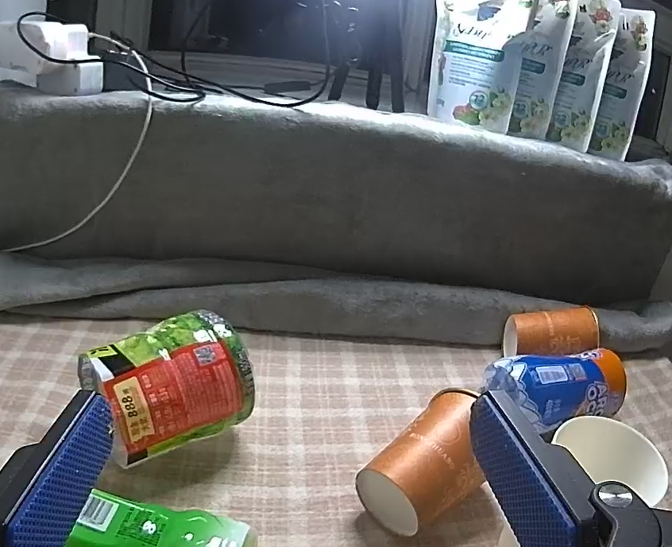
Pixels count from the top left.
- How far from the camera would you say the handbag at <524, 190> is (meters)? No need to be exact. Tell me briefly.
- I don't see any handbag in this image.
- Which is farther away in this picture, the tipped orange cup at <421, 475> or pixel <524, 324>? Tell me briefly.
- pixel <524, 324>
